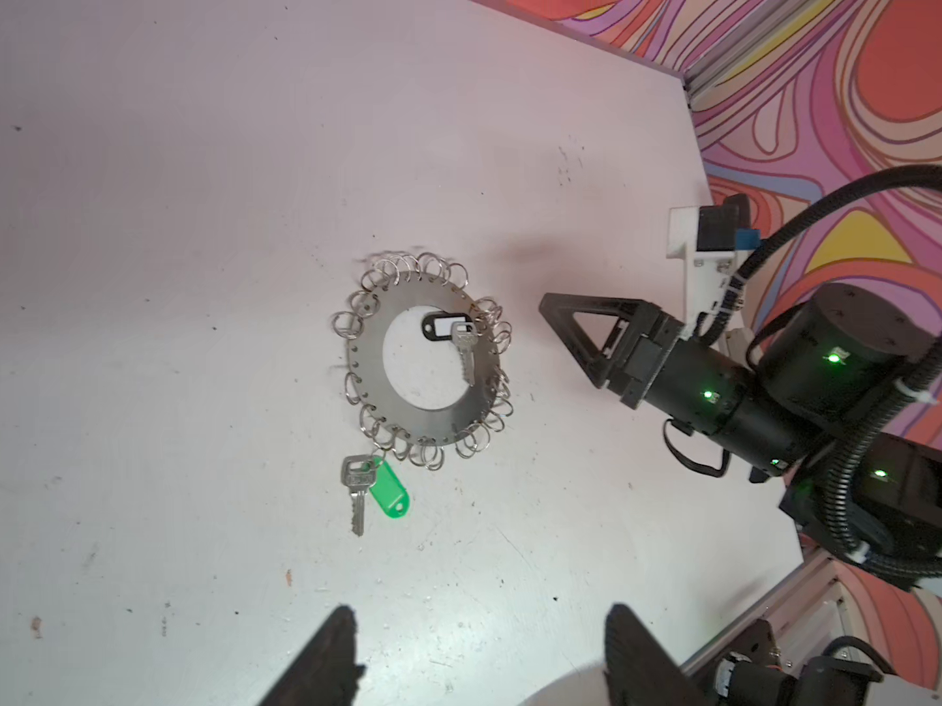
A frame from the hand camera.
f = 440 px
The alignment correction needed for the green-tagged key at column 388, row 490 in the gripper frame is 6.8 cm left and 13.2 cm down.
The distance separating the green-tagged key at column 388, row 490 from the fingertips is 25.5 cm.
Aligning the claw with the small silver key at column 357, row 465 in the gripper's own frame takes 9.0 cm left and 11.1 cm down.
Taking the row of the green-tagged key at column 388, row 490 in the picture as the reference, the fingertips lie below it.
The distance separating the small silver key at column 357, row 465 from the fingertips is 25.3 cm.
